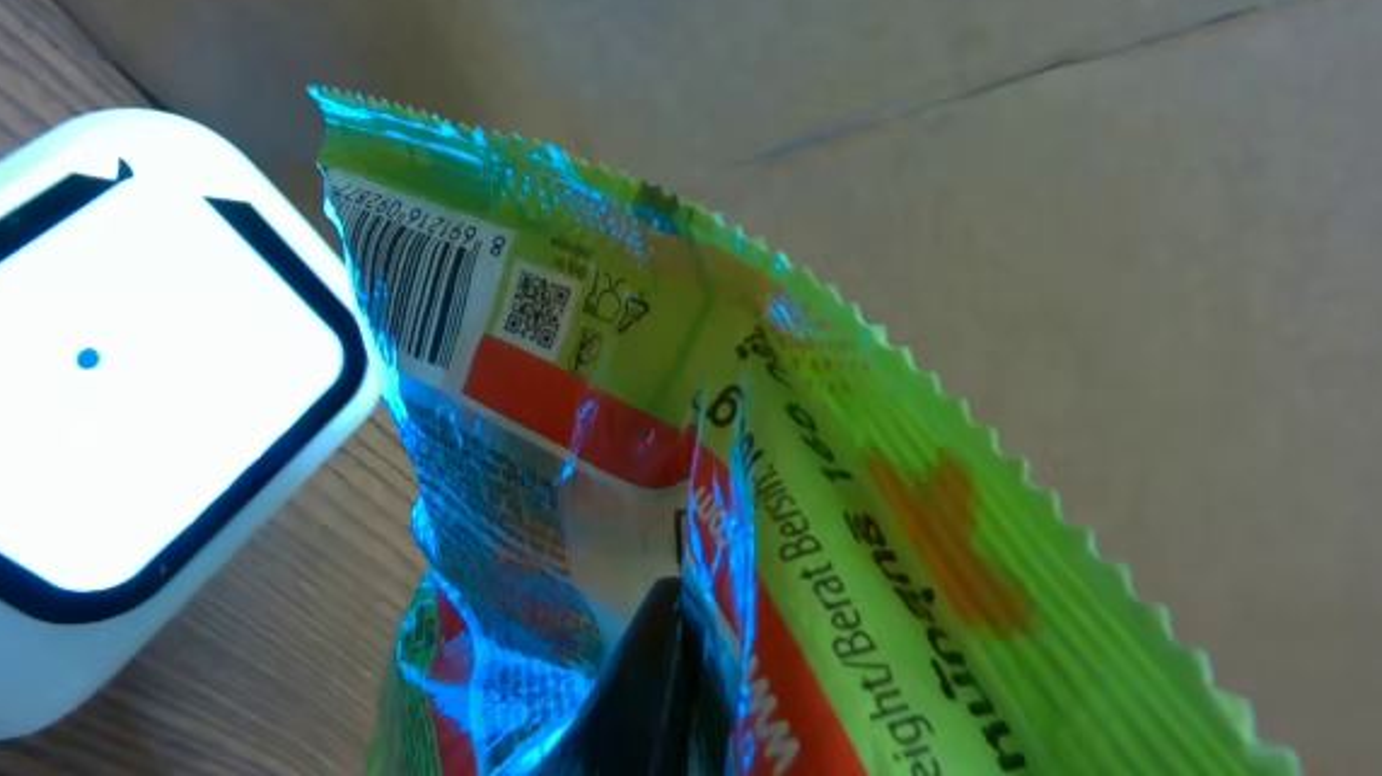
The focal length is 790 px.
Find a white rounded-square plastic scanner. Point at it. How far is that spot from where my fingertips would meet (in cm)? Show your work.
Where the fingertips would meet: pixel (706, 625), depth ≈ 9.5 cm
White rounded-square plastic scanner: pixel (160, 380), depth ≈ 16.6 cm
Ahead = object depth - fingertip depth = 16.6 - 9.5 = 7.1 cm
Right of the fingertips ≈ -11.7 cm
Down from the fingertips ≈ -2.6 cm
Distance = √(ahead² + right² + down²) = √(7.1² + (-11.7)² + (-2.6)²) = 13.9 cm
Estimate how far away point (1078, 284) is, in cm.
21.7
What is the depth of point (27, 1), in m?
0.225
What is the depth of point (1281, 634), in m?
0.294
